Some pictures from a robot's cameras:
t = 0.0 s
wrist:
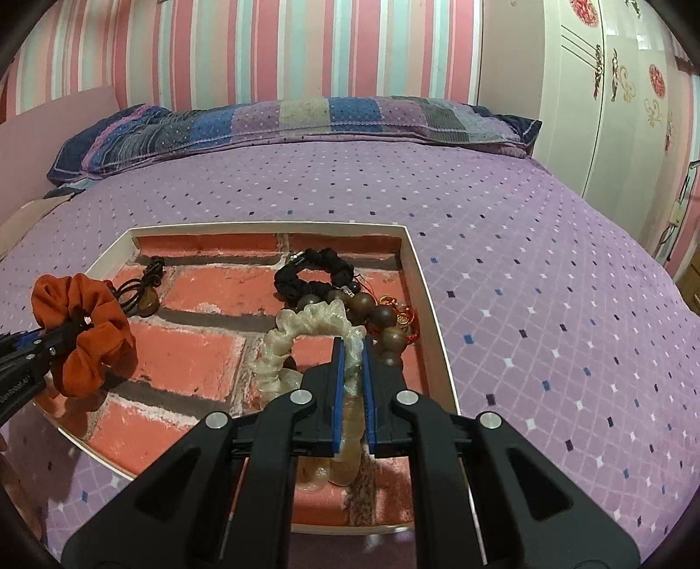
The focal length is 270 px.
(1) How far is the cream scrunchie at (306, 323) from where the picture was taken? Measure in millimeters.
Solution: 125
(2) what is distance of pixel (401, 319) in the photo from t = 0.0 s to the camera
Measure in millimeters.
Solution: 198
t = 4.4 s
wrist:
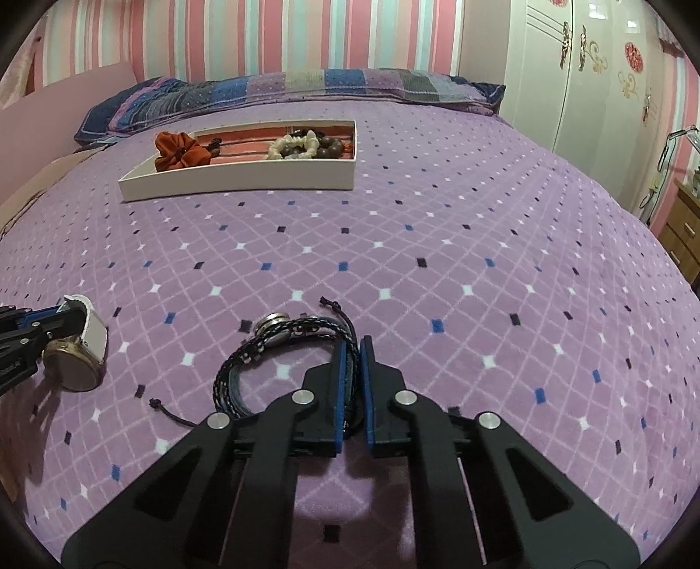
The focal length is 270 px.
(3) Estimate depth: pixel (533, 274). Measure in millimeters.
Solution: 177
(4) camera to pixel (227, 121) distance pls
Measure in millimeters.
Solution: 650
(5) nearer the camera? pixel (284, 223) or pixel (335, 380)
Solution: pixel (335, 380)
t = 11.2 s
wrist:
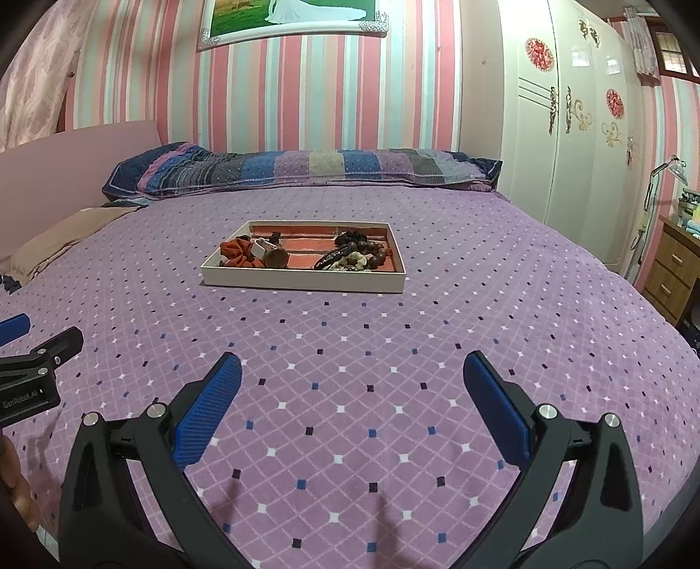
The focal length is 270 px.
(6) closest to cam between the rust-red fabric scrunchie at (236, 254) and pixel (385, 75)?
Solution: rust-red fabric scrunchie at (236, 254)
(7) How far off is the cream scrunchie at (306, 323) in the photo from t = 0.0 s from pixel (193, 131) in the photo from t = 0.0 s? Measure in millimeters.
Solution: 958
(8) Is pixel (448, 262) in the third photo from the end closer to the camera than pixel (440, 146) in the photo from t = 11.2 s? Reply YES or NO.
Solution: YES
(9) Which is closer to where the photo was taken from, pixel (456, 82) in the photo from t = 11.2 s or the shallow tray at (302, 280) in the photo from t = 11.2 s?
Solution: shallow tray at (302, 280) in the photo from t = 11.2 s
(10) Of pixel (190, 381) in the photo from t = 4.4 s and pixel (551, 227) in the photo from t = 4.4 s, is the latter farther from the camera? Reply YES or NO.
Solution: YES
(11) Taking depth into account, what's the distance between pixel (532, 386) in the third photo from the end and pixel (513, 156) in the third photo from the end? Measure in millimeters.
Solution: 1001
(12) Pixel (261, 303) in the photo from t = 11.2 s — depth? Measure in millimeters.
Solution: 378
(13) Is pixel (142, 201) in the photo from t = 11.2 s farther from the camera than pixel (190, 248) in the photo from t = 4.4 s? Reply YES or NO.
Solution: YES
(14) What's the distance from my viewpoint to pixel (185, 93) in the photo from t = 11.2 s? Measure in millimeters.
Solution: 1398
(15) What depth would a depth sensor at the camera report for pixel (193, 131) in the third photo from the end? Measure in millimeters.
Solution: 725
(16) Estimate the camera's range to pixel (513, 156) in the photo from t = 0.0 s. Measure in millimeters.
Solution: 821
